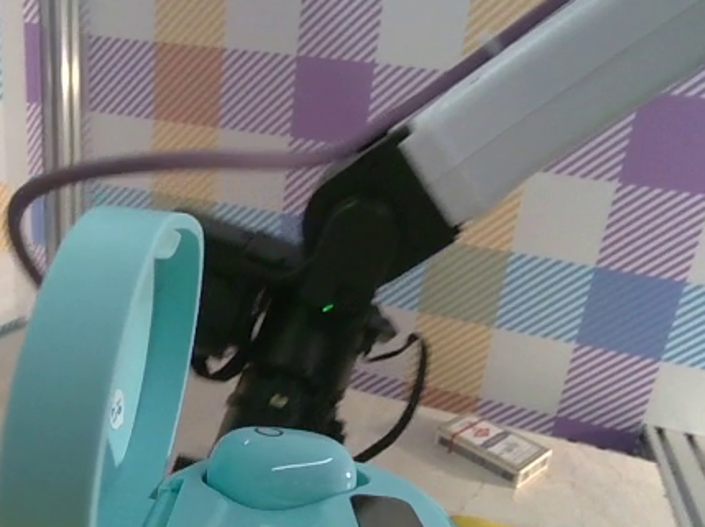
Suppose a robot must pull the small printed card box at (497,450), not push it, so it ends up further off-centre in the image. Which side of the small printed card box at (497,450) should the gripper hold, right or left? right
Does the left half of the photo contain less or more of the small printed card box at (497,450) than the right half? less
